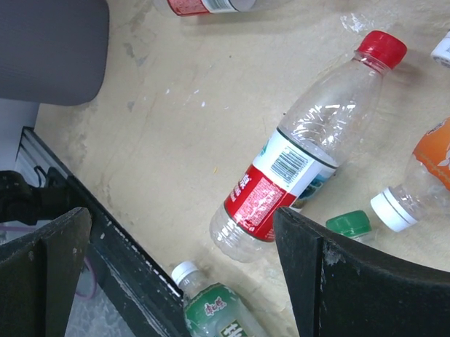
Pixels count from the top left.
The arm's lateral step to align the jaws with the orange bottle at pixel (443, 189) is 6.6 in to the right.
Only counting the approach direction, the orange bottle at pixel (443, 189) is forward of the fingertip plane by 1.4 in.
